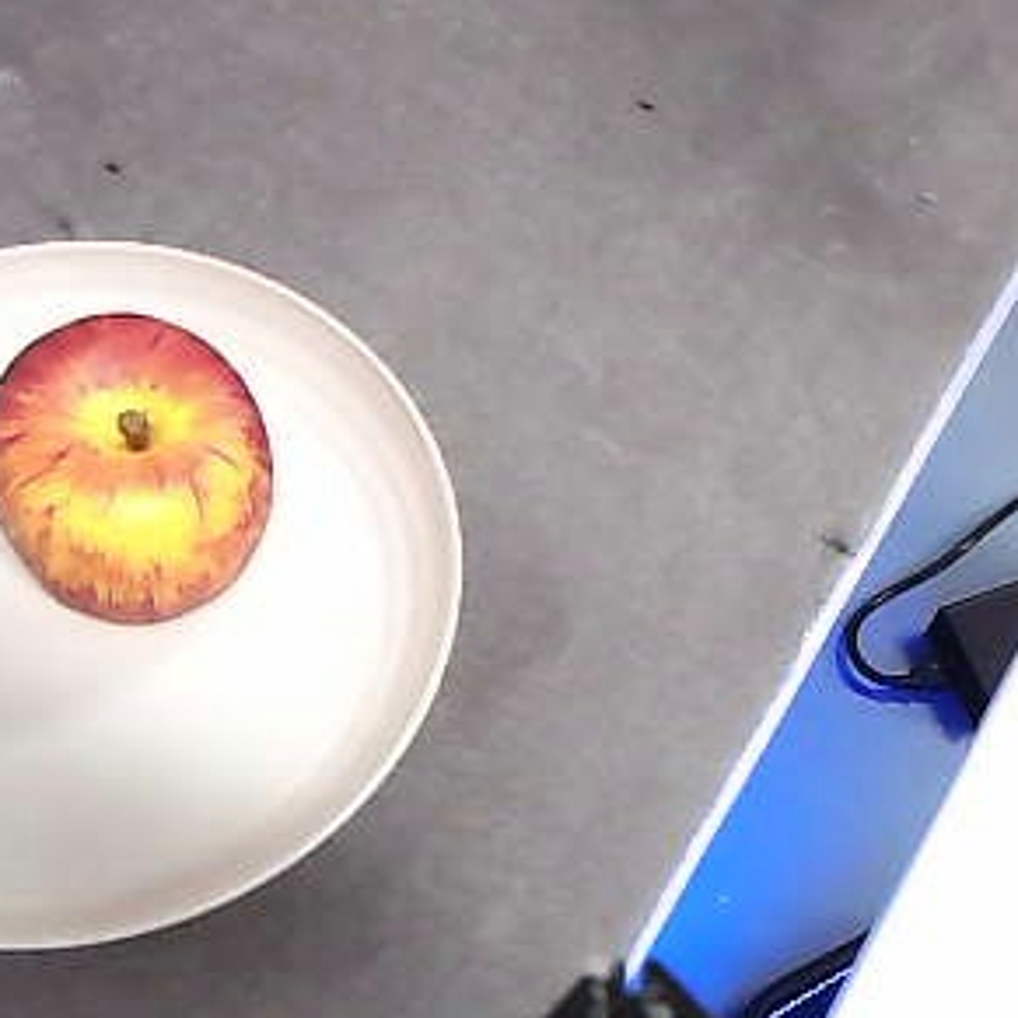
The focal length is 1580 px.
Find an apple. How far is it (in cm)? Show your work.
Position in the image: (124, 439)
Edges: (59, 327), (197, 603)
Span in pixels = sqrt((197 - 59)^2 + (603 - 327)^2) = 309 px
True span ≈ 7.9 cm
Depth = focal length * true span / span in pixels = 1580 * 7.9 / 309 = 40.4 cm
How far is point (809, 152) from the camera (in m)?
0.510
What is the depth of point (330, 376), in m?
0.459
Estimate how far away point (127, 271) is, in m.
0.459
